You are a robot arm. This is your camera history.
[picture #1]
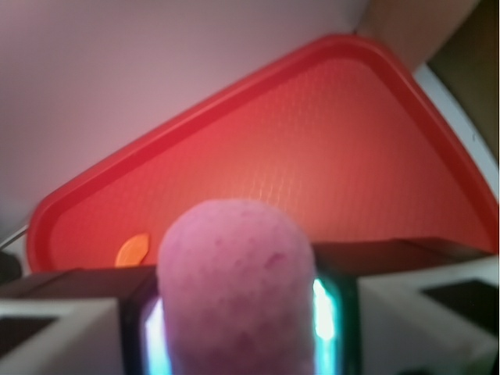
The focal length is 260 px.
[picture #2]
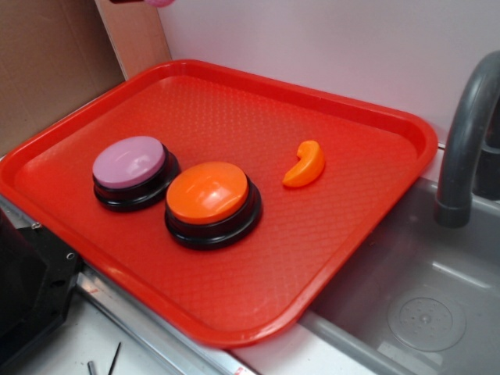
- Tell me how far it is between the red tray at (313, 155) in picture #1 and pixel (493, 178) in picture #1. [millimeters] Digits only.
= 183
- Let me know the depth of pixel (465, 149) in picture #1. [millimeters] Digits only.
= 218
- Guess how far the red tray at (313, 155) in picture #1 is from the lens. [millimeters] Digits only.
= 242
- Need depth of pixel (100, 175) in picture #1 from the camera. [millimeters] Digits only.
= 246
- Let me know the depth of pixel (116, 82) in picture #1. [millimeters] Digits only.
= 185
